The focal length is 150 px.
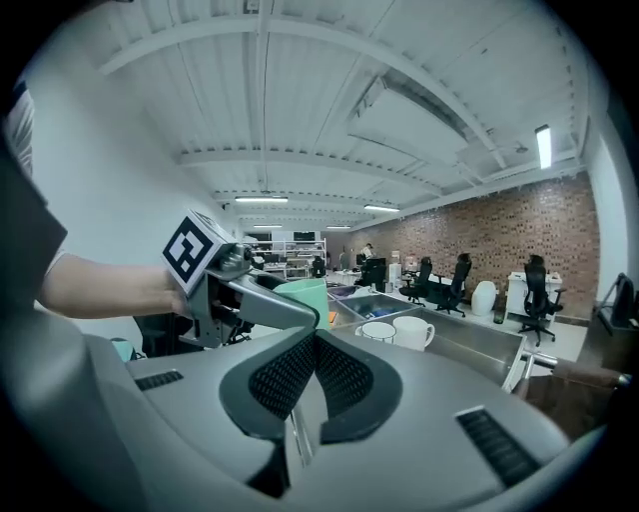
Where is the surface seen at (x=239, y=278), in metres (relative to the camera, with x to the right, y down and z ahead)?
(-0.086, 0.026, 0.158)

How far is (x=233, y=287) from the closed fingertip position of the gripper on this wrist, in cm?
8.2

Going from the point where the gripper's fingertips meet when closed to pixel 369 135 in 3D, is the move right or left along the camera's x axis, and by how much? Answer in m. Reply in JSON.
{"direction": "right", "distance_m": 0.626}

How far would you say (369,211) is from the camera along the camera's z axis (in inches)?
186.64

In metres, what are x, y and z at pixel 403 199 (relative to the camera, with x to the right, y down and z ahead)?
(2.744, -1.722, 4.130)

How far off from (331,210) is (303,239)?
4.418 ft

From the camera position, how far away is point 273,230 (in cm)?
467.2

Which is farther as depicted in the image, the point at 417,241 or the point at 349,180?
the point at 417,241

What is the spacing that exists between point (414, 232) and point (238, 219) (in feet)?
18.21

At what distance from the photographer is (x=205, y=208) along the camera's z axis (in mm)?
2901

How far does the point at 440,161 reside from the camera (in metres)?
1.61

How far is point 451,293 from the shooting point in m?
2.15

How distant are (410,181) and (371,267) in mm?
2111

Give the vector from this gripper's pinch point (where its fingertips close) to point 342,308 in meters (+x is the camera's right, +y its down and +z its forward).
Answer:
(0.104, 0.135, 0.401)

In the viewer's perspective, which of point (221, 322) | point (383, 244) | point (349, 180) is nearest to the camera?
point (221, 322)

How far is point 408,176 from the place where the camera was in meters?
2.78

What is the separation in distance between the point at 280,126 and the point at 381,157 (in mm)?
1744

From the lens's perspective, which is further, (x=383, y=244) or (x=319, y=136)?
(x=383, y=244)

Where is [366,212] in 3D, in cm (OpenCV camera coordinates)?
(172.8, -142.7, 480.7)

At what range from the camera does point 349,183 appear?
3.32 meters

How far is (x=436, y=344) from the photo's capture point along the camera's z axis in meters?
0.31

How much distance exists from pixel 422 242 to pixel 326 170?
3360 millimetres

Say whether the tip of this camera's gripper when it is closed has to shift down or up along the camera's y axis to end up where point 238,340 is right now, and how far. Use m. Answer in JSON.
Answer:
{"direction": "down", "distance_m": 1.070}

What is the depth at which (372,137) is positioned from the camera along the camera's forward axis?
55.82 inches

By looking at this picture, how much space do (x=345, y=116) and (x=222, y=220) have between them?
4.20 meters

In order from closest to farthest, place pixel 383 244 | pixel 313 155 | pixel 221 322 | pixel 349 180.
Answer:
pixel 221 322 → pixel 313 155 → pixel 349 180 → pixel 383 244

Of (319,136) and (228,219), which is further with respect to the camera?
(228,219)
